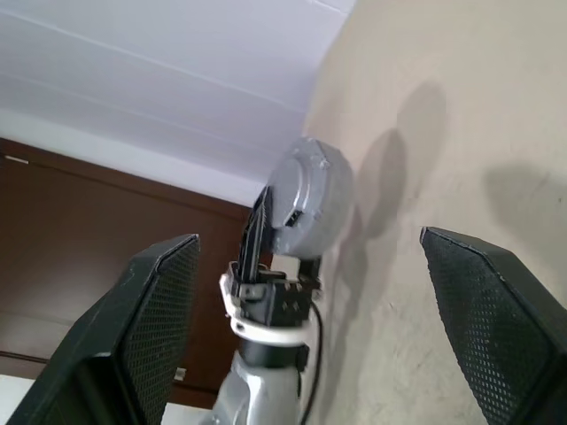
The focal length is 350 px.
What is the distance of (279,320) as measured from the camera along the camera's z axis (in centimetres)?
25.0

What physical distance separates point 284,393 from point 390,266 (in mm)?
121

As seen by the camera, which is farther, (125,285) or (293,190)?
(293,190)

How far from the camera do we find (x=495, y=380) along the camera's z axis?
0.228 feet

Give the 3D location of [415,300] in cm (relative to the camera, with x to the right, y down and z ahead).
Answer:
(8.4, 5.4, 21.6)

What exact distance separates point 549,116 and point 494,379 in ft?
0.44

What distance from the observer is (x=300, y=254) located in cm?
23.4

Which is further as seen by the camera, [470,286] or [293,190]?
[293,190]

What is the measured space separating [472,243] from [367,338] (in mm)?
201

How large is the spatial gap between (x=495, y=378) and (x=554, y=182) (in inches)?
4.32

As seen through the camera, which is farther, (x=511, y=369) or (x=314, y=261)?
(x=314, y=261)

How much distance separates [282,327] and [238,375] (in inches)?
2.05

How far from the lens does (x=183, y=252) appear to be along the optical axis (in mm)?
90

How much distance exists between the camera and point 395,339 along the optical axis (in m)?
0.23

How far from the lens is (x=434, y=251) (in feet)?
0.32

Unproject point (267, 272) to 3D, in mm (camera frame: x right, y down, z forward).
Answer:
(-9, 45, 267)

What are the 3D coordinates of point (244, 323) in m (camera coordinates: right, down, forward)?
(-0.025, 0.080, 0.255)

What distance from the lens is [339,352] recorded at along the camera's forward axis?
0.30 metres

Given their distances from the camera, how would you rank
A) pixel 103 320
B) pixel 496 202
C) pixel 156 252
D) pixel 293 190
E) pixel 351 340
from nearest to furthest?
pixel 103 320 → pixel 156 252 → pixel 496 202 → pixel 293 190 → pixel 351 340

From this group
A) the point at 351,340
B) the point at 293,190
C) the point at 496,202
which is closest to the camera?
the point at 496,202

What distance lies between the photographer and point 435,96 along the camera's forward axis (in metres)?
0.25

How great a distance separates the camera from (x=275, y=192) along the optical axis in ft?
0.86

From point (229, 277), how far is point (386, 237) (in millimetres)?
127
